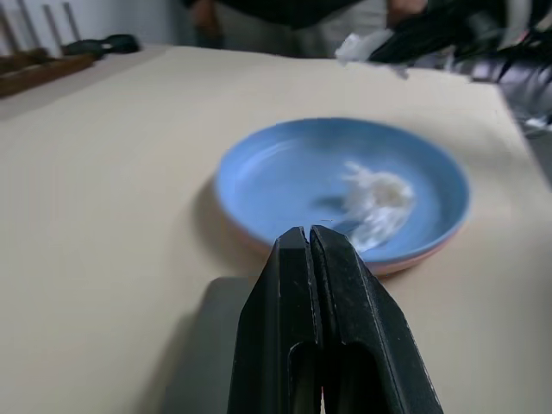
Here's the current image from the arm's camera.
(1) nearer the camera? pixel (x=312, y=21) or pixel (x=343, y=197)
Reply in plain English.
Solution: Pixel (x=343, y=197), I think.
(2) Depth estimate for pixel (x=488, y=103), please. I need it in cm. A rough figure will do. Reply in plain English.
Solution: The depth is 48 cm.
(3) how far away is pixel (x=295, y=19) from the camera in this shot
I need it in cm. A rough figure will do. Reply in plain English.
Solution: Approximately 81 cm.
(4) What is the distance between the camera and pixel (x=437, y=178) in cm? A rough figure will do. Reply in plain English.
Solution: Maybe 28 cm.
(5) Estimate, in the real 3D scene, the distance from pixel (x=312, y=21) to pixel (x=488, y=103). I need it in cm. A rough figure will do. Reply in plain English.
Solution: It's about 49 cm.
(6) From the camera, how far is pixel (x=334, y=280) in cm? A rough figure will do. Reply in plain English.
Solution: 7 cm from the camera.
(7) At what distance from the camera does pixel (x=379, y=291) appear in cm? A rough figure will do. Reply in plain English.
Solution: Pixel (x=379, y=291) sits about 7 cm away.
